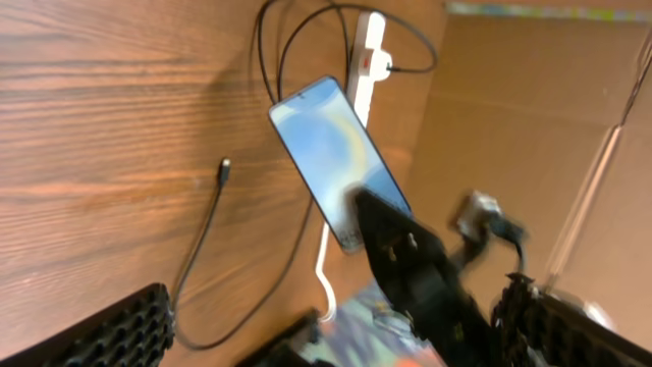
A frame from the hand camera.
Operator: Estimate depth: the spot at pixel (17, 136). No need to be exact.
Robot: 25 cm
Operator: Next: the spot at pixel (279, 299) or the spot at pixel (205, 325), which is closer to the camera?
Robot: the spot at pixel (205, 325)
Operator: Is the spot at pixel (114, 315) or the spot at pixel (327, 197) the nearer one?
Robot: the spot at pixel (114, 315)
